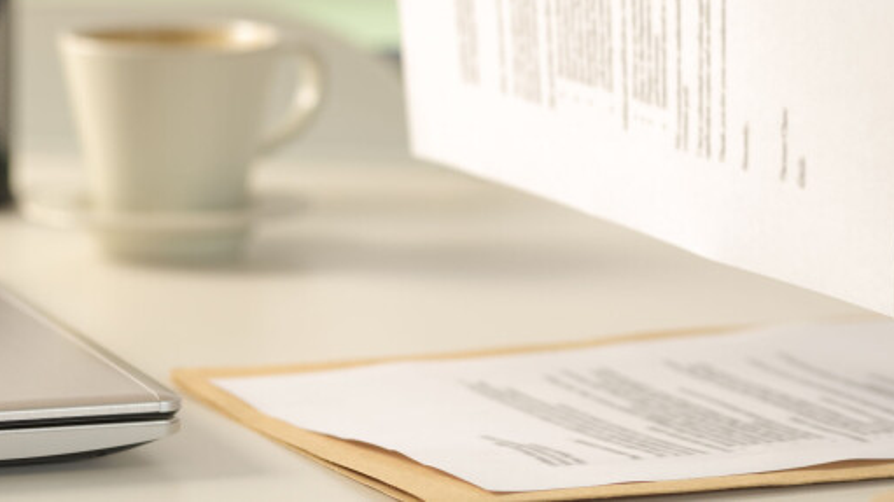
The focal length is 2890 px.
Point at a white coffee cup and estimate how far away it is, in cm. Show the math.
Pixel: (182, 130)
Edge pixels: (102, 242), (256, 25)
Span in the image = √((256 - 102)² + (242 - 25)²) = 266 px
Real span ≈ 10.3 cm
Depth = focal length × real span / span in the image = 2890 × 10.3 / 266 = 111.9 cm
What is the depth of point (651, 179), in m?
0.948
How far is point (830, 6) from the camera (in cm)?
87.8
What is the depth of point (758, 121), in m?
0.905
